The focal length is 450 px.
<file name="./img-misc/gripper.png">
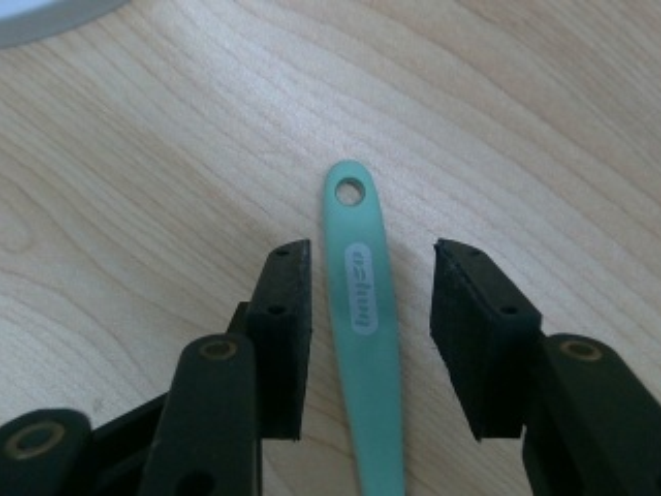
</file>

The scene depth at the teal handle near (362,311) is 12.6 cm.
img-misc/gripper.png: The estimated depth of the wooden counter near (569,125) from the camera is 12.9 cm.
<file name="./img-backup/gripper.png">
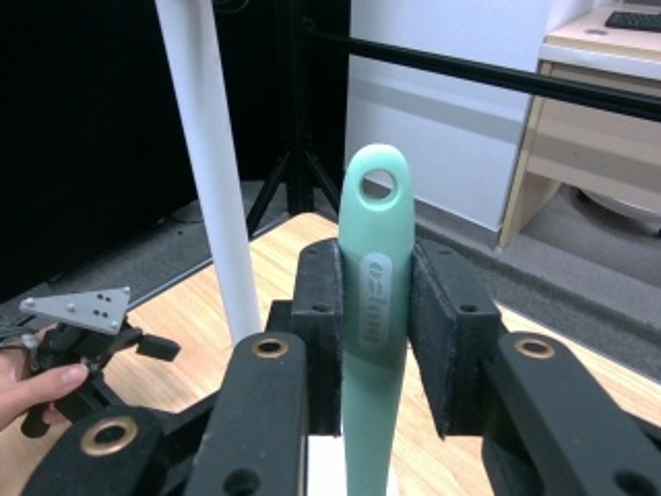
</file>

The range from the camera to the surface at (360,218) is 9.6 cm.
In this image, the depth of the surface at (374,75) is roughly 162.9 cm.
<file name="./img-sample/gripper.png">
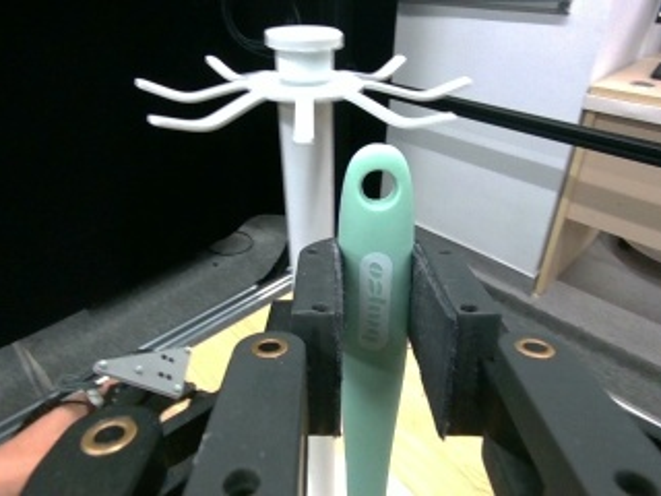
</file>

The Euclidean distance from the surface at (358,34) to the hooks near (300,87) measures 110.6 cm.
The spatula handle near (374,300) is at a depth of 10.8 cm.
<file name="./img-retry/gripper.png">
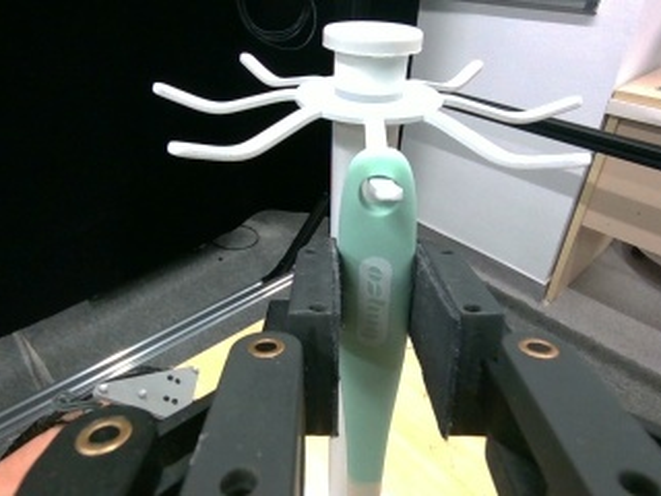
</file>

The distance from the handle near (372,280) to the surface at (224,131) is 145.0 cm.
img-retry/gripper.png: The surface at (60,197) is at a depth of 118.7 cm.
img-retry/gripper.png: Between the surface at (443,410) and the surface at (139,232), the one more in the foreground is the surface at (443,410).
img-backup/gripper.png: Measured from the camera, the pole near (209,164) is 18.0 cm away.
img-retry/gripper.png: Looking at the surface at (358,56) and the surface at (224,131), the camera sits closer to the surface at (358,56).
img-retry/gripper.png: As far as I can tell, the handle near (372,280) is 10.1 cm from the camera.
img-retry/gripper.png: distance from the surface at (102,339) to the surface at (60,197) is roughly 46.9 cm
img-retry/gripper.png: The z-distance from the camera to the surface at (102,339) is 139.6 cm.
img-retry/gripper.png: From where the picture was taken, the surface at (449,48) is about 147.1 cm away.
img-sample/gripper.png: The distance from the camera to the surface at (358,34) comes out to 113.5 cm.
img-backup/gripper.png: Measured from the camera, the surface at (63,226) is 134.9 cm away.
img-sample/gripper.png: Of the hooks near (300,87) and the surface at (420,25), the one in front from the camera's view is the hooks near (300,87).
